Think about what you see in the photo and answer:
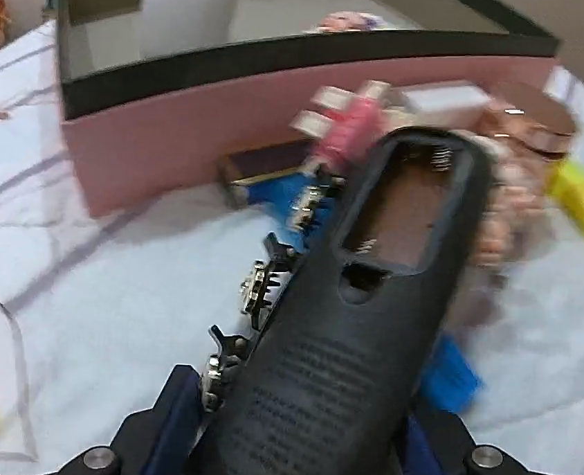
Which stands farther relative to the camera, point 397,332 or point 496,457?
point 397,332

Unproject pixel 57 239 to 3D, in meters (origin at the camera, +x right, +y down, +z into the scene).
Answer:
(-0.089, 0.000, 0.146)

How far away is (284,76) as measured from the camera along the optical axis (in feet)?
0.502

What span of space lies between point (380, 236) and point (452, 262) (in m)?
0.020

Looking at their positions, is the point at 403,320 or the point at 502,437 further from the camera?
the point at 502,437

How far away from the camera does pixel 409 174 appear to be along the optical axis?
12.1cm

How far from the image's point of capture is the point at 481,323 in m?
0.143

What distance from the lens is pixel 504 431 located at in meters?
0.115

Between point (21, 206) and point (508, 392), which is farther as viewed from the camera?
point (21, 206)

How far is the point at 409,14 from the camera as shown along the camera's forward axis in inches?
12.96

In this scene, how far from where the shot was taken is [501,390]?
0.408 feet

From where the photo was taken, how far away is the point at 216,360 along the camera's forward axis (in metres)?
0.112

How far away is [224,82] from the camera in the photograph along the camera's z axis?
144 millimetres

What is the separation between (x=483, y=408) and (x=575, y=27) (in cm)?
242.6

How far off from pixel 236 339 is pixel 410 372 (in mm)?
52

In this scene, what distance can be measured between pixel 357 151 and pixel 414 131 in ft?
0.081

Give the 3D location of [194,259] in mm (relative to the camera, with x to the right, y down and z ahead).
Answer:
(-34, 7, 147)

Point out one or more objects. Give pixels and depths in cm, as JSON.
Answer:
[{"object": "long black plastic casing", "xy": [341, 350], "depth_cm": 9.2}, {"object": "pink box", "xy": [230, 115], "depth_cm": 15.5}]
